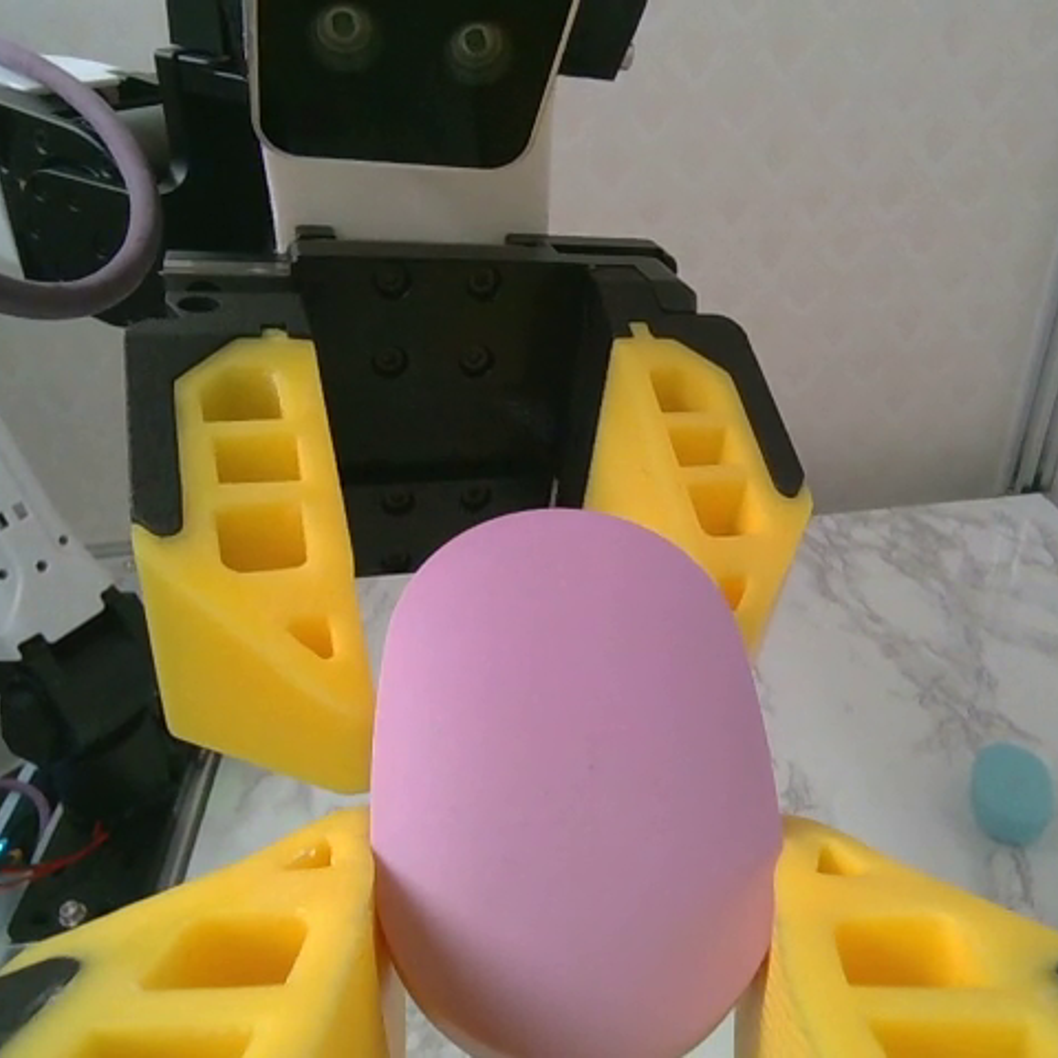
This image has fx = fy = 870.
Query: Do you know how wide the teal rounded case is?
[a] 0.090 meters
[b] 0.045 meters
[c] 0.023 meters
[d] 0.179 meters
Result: [b]
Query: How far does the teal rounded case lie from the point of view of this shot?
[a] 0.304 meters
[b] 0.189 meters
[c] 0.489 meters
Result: [c]
